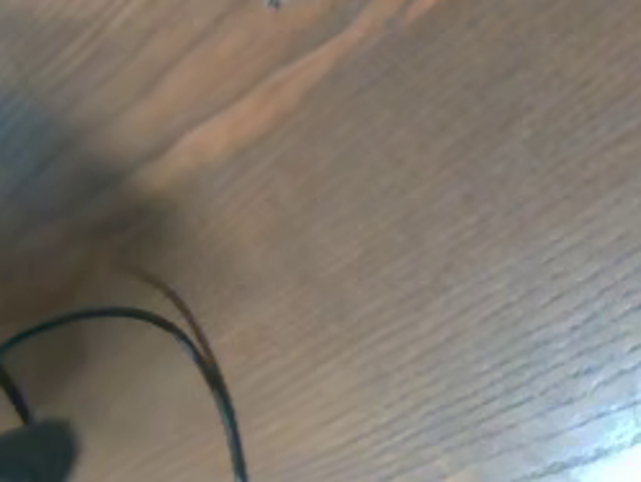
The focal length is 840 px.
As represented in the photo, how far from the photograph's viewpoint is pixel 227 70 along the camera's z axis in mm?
333

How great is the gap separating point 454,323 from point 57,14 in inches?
8.75

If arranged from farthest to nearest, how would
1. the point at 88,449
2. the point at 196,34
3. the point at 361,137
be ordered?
the point at 88,449 > the point at 196,34 > the point at 361,137

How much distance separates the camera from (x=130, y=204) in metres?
0.369

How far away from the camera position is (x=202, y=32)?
1.103ft

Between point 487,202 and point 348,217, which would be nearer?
point 487,202

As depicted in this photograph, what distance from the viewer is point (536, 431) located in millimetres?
296

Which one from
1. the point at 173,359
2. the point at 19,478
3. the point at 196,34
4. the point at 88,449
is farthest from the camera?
the point at 88,449

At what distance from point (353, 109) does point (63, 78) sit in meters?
0.148

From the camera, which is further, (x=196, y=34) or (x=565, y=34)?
(x=196, y=34)

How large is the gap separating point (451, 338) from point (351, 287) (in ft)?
0.142

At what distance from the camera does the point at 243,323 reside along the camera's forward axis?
0.350 m

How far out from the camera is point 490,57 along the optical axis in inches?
11.05

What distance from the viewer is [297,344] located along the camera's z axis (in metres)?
0.339

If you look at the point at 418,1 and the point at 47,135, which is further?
the point at 47,135

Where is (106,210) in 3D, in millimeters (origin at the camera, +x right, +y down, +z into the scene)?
(-95, -14, 376)

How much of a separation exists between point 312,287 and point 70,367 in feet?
0.462

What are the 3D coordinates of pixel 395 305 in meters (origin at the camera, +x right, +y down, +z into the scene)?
(0.028, 0.023, 0.315)

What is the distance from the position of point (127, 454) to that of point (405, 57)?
0.224m

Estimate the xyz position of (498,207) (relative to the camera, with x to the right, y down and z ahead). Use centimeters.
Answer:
(6.2, -1.2, 28.9)

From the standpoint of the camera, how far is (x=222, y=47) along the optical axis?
0.332m

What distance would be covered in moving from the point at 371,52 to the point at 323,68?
2.1cm

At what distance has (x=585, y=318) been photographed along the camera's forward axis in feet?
0.922
